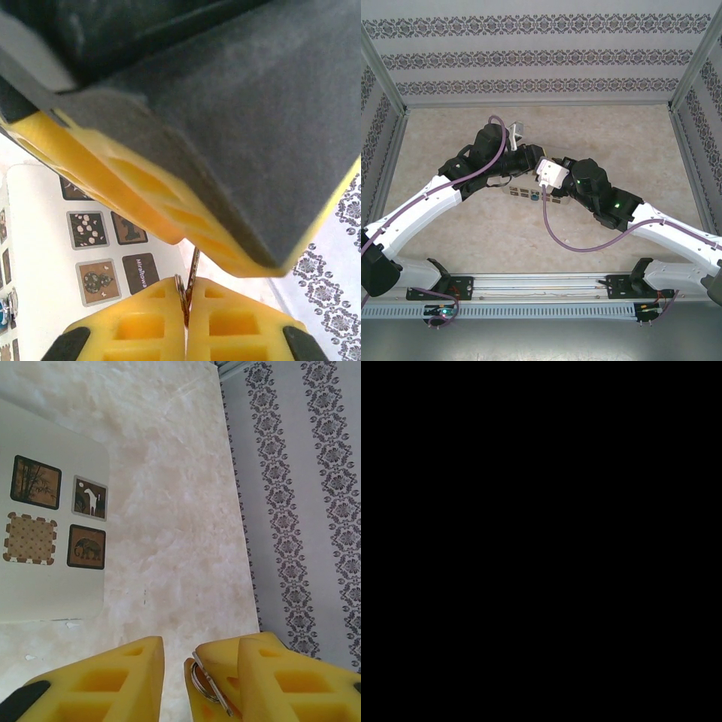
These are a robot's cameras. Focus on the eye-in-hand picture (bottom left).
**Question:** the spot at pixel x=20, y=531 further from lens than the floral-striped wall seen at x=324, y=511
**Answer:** no

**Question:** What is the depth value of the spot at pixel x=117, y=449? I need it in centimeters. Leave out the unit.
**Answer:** 44.1

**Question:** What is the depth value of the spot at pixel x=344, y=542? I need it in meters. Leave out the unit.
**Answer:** 0.604

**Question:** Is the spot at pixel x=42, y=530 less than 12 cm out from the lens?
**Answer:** no

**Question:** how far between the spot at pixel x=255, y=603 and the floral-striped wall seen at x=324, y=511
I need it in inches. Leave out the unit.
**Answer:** 11.0

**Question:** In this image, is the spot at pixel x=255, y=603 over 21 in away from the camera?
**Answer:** yes

